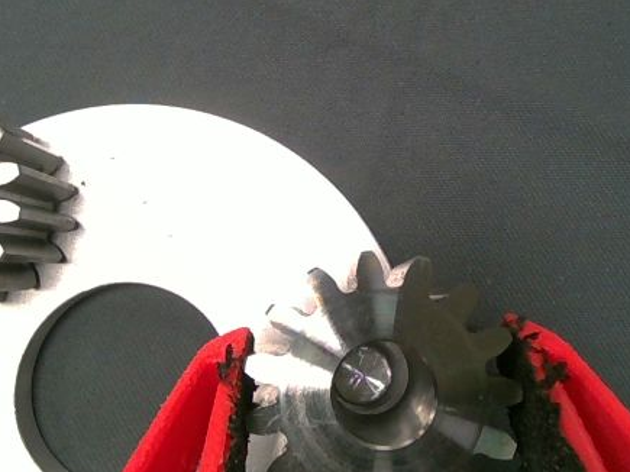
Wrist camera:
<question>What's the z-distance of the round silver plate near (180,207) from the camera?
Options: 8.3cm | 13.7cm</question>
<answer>13.7cm</answer>
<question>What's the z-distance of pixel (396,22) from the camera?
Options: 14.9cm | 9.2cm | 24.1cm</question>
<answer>14.9cm</answer>
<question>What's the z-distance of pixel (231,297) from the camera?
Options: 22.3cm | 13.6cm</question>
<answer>13.6cm</answer>
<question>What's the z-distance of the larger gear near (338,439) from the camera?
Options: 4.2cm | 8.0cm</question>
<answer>8.0cm</answer>
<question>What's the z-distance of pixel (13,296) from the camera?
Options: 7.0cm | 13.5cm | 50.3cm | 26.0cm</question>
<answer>13.5cm</answer>
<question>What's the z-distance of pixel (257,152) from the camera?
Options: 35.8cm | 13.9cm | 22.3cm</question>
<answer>13.9cm</answer>
